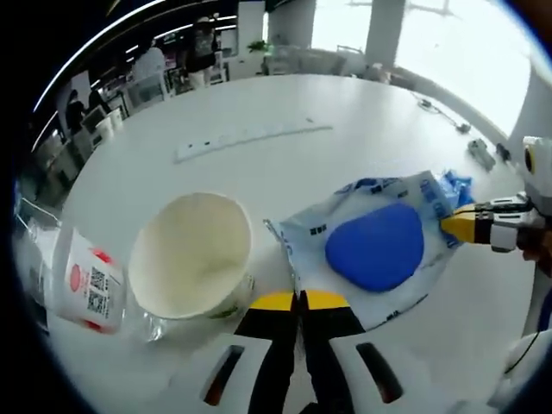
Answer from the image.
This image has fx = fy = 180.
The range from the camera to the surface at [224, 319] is 122 mm.
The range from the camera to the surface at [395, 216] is 164 mm.
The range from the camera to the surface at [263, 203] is 198 mm.
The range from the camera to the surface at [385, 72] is 1314 mm.
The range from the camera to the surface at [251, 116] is 342 mm.
